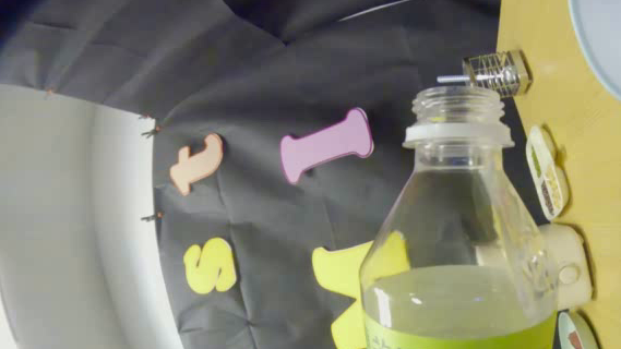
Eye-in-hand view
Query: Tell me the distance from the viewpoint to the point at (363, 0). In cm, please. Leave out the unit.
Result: 93.1
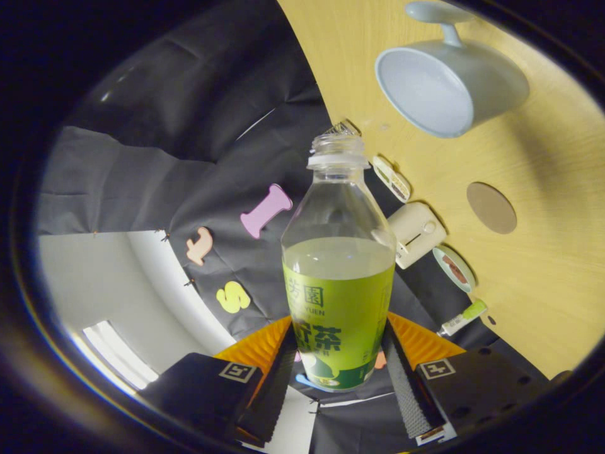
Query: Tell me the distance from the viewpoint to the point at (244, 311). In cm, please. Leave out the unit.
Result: 108.5
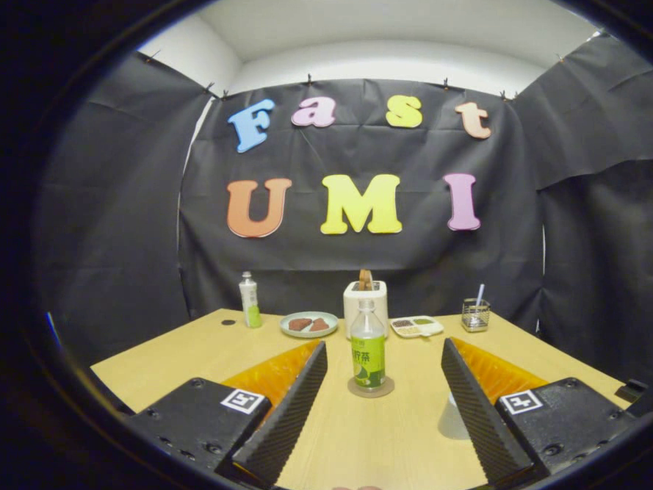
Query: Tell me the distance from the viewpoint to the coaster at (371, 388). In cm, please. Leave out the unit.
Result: 35.6
